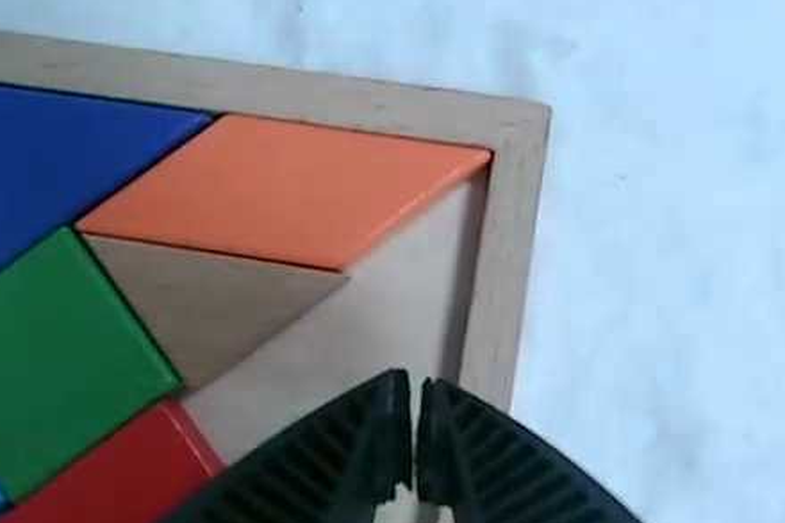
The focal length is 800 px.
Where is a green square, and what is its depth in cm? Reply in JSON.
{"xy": [38, 356], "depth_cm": 14.7}
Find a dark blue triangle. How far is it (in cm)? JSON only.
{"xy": [38, 170], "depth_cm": 15.3}
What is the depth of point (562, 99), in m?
0.165
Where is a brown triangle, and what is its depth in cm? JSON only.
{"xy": [216, 304], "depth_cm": 15.0}
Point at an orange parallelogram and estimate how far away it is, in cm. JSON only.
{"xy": [286, 177], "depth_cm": 15.3}
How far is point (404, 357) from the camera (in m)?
0.154
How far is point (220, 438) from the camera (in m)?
0.149
